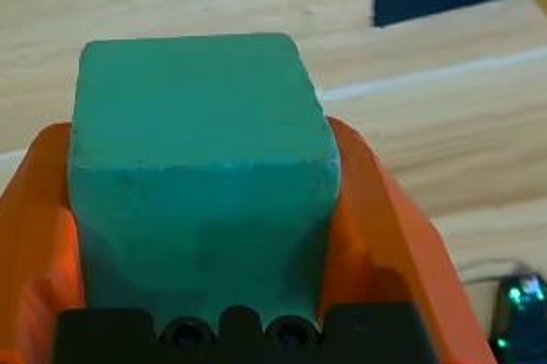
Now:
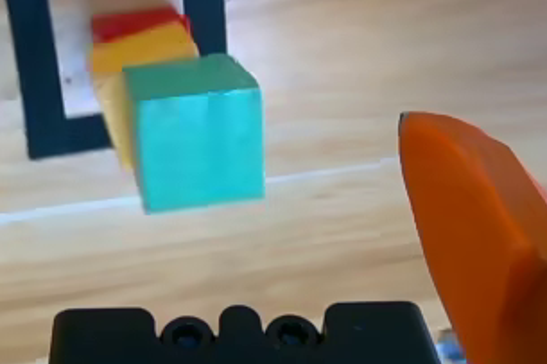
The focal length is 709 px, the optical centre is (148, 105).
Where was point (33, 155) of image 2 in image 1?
[379, 20]
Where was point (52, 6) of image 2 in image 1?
out of view
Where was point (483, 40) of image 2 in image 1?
out of view
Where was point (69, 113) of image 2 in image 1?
out of view
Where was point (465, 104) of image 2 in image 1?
out of view
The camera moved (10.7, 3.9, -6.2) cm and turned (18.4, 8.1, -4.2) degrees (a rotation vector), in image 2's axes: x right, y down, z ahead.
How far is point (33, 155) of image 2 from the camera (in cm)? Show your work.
In image 1: (379, 20)
Lens distortion: small
Without the rotation = (379, 20) rotated by (-18.4, -8.1, 4.2) degrees = (272, 263)
Shift in x = 272 - 33 = 239 px
Pixels from centre = 272 - 148 = 124 px
Depth = (focal length * move right - pixels from centre * move ahead) / shift = (709 * 10.7 - 124 * (-6.2)) / 239 = (7586.3 - (-768.8)) / 239 = 8355.1 / 239 = 35.0 cm
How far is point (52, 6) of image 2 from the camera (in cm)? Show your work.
In image 1: out of view, so can't triangulate
Depth by eye ≈ 32.7 cm
